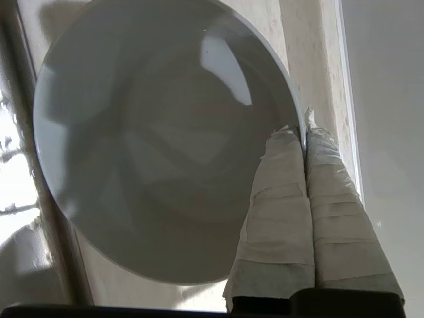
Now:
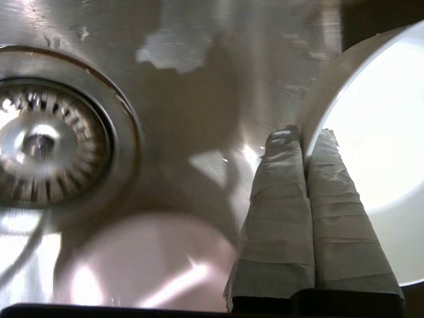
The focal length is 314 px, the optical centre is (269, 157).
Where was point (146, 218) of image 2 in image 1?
out of view
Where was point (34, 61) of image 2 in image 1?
out of view
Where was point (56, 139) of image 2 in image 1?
out of view
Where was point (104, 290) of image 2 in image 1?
out of view
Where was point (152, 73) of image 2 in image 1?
out of view
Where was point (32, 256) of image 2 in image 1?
out of view
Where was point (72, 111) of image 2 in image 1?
out of view
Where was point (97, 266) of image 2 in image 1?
out of view
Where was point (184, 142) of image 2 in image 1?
out of view
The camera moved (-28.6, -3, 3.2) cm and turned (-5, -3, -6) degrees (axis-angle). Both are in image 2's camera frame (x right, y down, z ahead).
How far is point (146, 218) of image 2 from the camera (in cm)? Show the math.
Match in image 1: out of view, so can't triangulate
Estimated depth ≈ 24.7 cm
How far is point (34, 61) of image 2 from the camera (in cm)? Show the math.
Match in image 1: out of view, so can't triangulate
Estimated depth ≈ 19.9 cm
